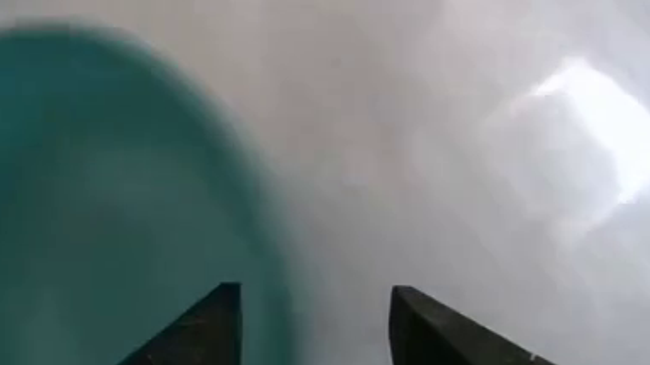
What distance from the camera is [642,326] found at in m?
0.153

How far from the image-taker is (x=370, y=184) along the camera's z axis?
17.9 cm

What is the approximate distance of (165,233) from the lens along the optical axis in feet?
0.629

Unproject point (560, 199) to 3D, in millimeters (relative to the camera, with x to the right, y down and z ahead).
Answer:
(66, 5, 163)

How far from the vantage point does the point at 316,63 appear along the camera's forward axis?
0.191 metres

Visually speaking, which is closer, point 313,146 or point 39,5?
point 313,146

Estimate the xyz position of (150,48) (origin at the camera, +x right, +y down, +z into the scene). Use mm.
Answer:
(-70, -53, 213)

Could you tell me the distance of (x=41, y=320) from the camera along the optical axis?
19.4 centimetres

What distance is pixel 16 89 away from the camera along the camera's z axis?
16.4cm

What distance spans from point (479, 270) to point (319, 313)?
0.051 metres

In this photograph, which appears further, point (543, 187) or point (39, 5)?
point (39, 5)

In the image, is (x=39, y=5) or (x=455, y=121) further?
(x=39, y=5)

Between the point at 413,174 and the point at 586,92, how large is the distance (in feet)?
0.172

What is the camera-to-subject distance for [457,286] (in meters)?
0.167

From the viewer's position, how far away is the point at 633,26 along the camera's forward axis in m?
0.163

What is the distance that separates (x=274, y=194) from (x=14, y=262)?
10.2 cm
